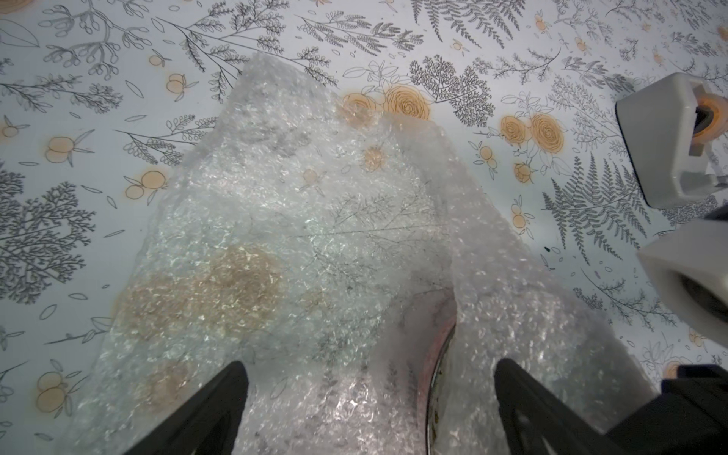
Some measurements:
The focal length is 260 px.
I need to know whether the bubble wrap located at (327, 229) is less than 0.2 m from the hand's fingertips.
Yep
